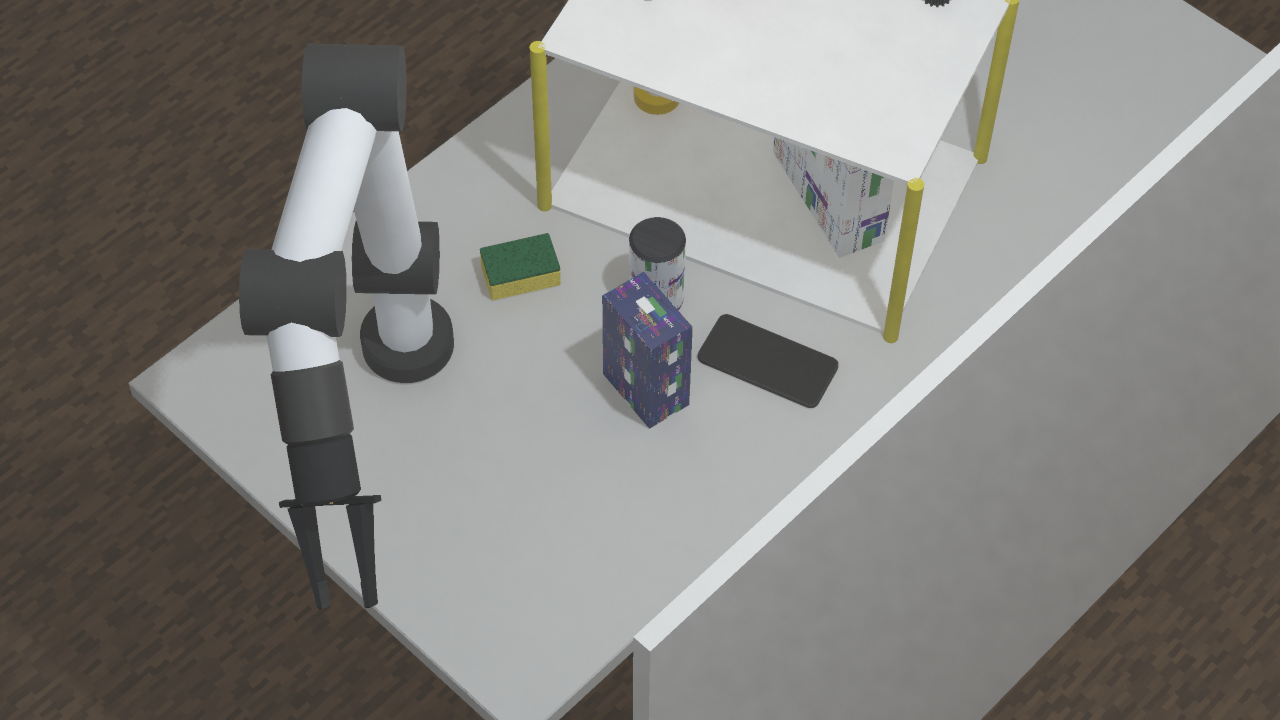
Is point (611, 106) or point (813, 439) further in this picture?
point (611, 106)

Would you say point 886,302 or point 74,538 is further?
point 74,538

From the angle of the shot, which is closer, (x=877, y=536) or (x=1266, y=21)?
(x=877, y=536)

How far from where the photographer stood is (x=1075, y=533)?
2.974m

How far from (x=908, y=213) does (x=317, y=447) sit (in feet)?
2.436

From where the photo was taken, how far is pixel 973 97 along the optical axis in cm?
300.2

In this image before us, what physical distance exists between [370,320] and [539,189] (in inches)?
10.74

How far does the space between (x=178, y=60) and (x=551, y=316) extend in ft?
4.430

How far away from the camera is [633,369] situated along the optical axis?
266.1cm

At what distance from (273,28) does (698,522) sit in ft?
5.365

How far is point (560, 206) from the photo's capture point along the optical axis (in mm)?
2890

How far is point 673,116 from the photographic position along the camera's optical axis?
2.972 m

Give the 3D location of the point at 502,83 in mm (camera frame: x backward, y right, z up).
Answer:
(-3873, -227, 456)

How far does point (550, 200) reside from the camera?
9.459 feet

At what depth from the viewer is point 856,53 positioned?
104.58 inches

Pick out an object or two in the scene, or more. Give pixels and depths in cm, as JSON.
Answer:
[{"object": "phone", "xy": [768, 360], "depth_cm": 276.2}, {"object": "can", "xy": [659, 256], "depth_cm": 270.5}]

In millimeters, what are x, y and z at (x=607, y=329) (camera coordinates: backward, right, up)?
(-2669, -37, 35)

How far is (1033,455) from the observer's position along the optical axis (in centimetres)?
258.2
